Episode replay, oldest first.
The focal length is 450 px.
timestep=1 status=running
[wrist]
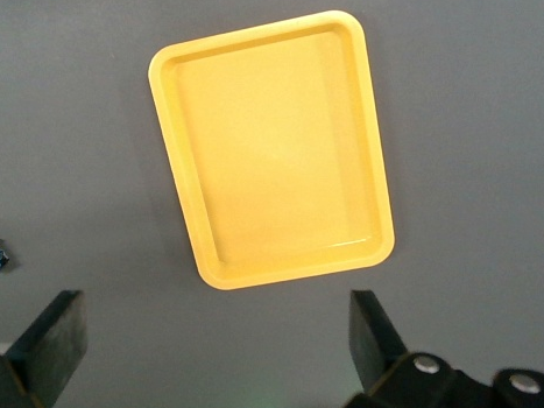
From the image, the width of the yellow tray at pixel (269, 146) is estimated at 26.6 centimetres.
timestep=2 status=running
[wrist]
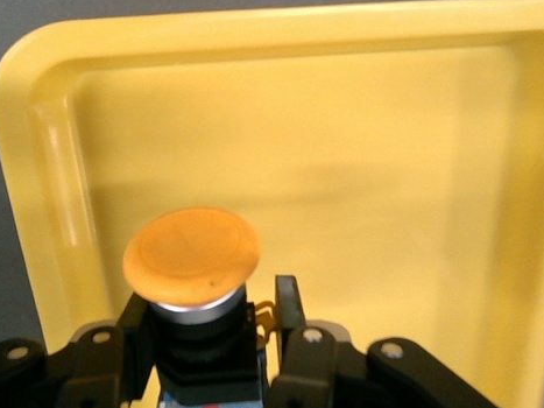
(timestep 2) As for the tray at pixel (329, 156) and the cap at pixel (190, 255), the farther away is the tray.
